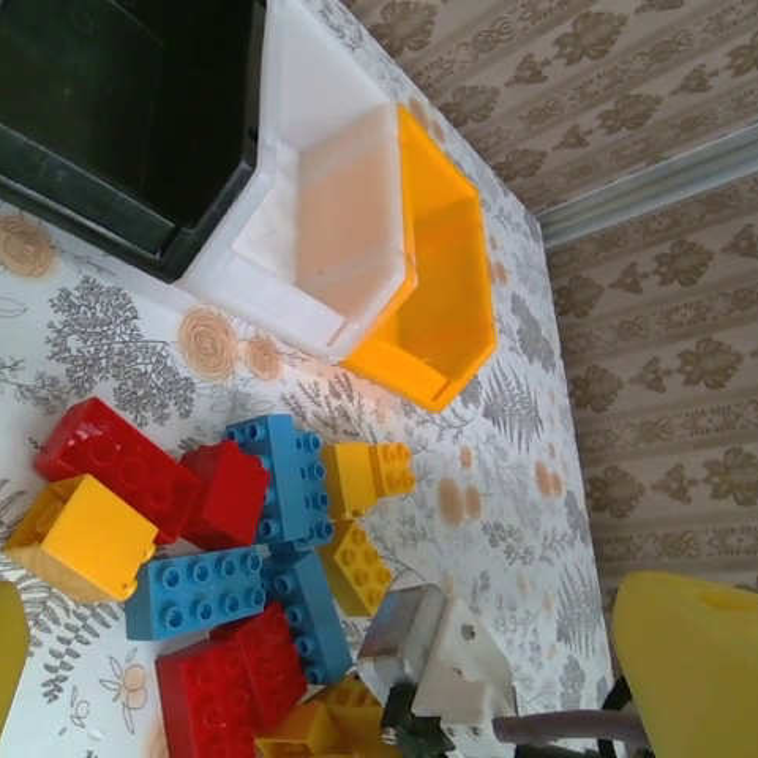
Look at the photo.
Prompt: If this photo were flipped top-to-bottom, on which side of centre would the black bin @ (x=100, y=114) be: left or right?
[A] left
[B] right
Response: A

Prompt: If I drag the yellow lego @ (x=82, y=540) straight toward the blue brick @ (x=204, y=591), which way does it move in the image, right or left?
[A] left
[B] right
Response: B

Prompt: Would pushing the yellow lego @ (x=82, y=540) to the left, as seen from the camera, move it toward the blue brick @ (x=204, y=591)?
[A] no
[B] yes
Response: A

